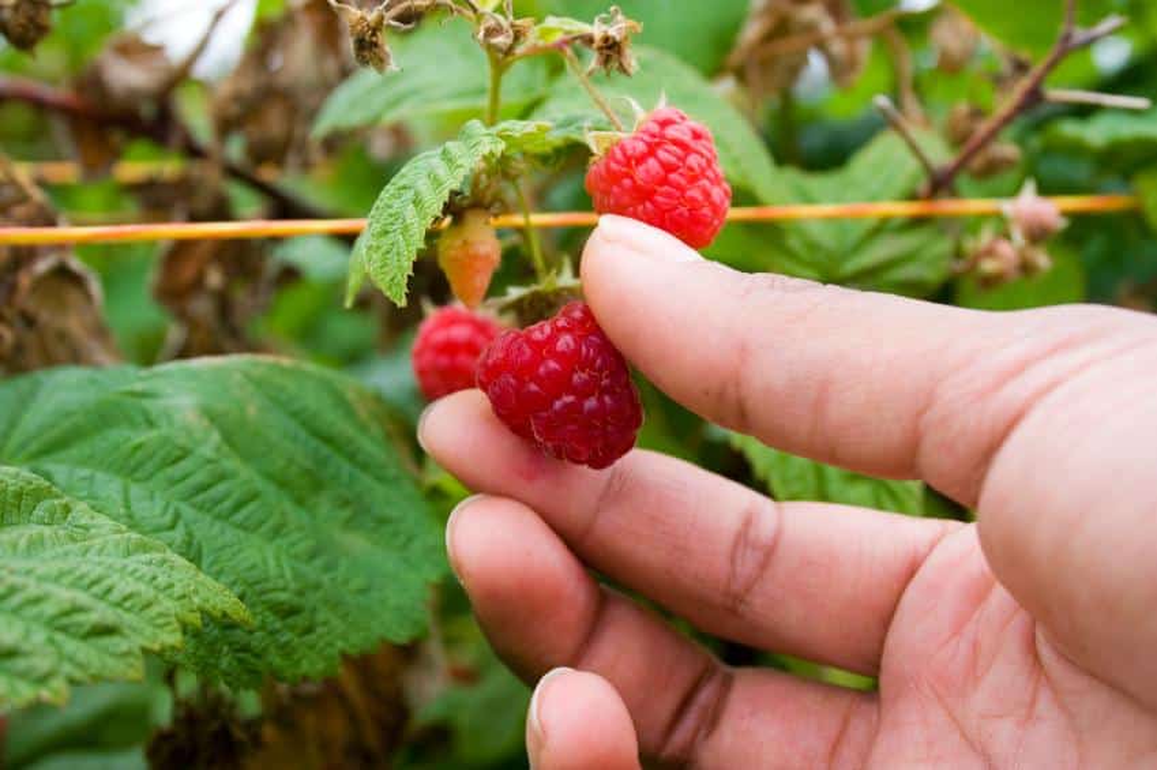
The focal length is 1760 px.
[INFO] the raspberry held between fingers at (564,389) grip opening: 2.1 cm
